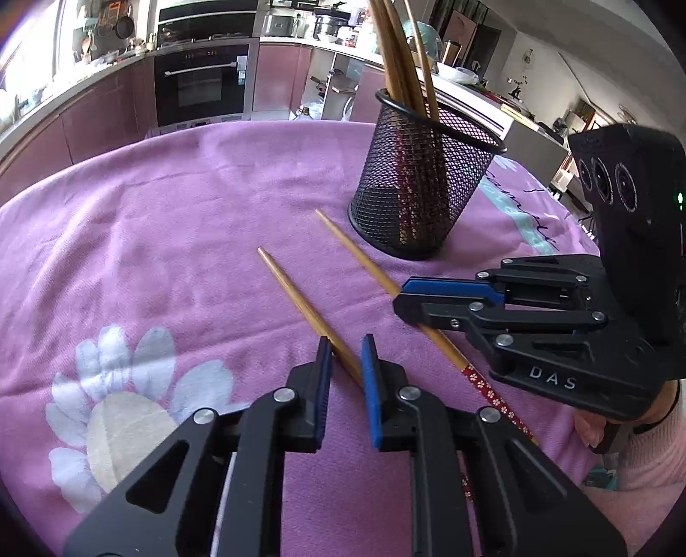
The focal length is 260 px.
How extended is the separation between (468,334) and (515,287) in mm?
49

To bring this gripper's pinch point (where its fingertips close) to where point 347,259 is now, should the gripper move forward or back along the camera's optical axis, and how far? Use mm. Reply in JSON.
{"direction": "forward", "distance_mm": 33}

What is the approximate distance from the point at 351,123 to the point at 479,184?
17.7cm

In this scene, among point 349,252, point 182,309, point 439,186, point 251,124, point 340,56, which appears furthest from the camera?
point 340,56

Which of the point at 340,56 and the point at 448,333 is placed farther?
the point at 340,56

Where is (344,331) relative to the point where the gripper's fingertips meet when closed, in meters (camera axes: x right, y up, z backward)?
(0.000, 0.006, -0.002)

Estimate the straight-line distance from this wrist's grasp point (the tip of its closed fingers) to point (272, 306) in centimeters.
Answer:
4.1

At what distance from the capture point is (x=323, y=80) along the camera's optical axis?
4.724ft

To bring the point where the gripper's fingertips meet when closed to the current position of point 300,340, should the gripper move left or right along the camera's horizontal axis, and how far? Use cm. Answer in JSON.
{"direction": "left", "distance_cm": 2.1}

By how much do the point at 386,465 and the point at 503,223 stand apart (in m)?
0.256

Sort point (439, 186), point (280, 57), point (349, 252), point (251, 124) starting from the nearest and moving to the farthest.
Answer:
point (439, 186) < point (349, 252) < point (251, 124) < point (280, 57)

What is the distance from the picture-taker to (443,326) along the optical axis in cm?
12.1

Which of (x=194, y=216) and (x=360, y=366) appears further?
(x=194, y=216)

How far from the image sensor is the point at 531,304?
12.1cm

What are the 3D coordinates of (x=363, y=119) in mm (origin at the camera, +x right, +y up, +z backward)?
(91, 737, -1094)

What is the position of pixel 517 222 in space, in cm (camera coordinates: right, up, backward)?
(20.0, 6.1, -25.3)

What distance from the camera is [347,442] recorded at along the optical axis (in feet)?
0.318

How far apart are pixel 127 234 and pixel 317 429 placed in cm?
17.1

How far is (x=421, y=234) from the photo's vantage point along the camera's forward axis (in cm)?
16.1

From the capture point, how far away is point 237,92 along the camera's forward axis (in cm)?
161.4

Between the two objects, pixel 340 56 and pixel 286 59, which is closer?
pixel 340 56

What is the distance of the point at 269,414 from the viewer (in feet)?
0.218

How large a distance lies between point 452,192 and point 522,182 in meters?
0.358

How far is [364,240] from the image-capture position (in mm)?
176

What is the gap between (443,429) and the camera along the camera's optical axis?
61mm

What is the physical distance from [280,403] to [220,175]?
0.187m

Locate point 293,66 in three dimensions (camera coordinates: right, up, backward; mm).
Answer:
(-406, 1686, -1609)
